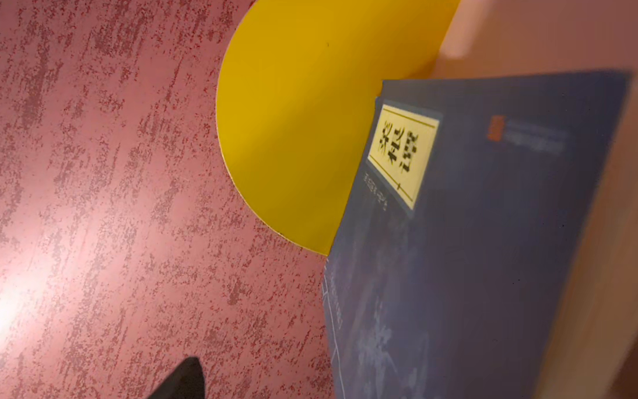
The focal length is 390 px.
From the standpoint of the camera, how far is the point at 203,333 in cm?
66.3

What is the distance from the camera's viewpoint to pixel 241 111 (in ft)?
0.866

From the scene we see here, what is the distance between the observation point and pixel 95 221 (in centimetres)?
59.3

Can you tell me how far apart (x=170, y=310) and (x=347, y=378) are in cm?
54.9

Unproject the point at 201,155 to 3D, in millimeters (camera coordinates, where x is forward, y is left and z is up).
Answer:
(583, 169, 63)

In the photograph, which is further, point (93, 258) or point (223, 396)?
point (223, 396)

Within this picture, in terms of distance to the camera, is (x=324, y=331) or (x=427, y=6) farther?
(x=324, y=331)

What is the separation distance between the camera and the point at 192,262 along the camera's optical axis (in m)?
0.628

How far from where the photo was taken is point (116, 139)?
564mm

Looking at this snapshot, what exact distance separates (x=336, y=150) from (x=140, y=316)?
502 millimetres

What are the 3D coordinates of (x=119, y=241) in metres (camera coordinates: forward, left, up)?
(0.606, 0.289, -0.054)

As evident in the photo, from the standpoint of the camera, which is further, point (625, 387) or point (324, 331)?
point (324, 331)

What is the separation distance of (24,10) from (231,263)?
0.418m

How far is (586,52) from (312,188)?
18.7cm

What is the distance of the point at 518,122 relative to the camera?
0.264 feet

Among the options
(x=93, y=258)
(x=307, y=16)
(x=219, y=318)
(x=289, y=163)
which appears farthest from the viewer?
(x=219, y=318)

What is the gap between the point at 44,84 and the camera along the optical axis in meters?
0.534

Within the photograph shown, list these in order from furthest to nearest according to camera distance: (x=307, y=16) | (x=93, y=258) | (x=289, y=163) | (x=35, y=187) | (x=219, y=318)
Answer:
(x=219, y=318), (x=93, y=258), (x=35, y=187), (x=289, y=163), (x=307, y=16)

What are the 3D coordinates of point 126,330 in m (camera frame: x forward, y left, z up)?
(0.647, 0.292, -0.183)

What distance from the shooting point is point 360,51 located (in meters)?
0.258

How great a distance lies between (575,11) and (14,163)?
2.162 ft

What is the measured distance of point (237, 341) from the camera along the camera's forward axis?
67.4 cm

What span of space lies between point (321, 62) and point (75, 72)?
0.432 metres
